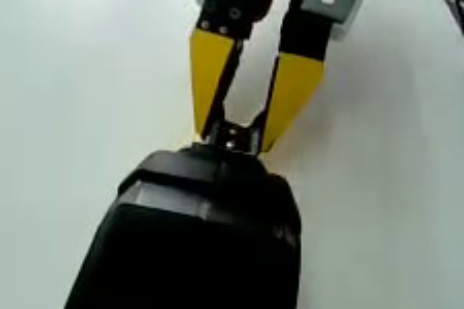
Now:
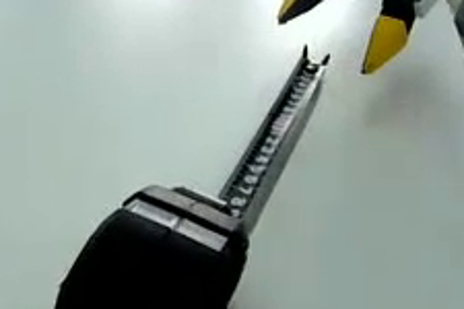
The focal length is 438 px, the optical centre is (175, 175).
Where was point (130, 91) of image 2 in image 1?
[83, 54]
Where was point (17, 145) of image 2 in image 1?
out of view
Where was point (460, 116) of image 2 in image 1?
[435, 32]
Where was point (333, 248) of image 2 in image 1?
[346, 191]
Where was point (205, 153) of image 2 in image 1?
[181, 108]
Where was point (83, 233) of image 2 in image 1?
[62, 227]
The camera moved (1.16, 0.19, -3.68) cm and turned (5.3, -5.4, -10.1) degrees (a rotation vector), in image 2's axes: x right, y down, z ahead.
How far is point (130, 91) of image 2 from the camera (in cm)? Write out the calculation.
In image 1: (83, 54)
Lens distortion: too large to triangulate
Estimated depth ≈ 32.1 cm
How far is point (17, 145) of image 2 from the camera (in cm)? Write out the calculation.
In image 1: out of view, so can't triangulate
Estimated depth ≈ 26.7 cm
